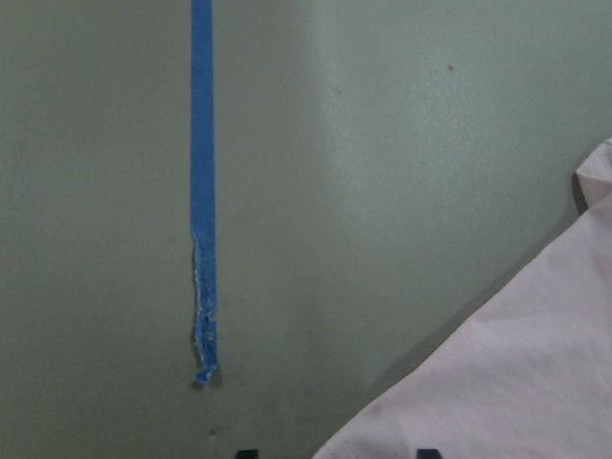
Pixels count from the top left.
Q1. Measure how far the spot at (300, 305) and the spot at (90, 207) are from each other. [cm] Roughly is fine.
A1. 9

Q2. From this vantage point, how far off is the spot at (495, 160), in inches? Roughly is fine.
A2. 8

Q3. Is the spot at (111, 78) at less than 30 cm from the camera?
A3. Yep

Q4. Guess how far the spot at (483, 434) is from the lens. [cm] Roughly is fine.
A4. 17

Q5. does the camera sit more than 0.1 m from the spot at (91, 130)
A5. Yep

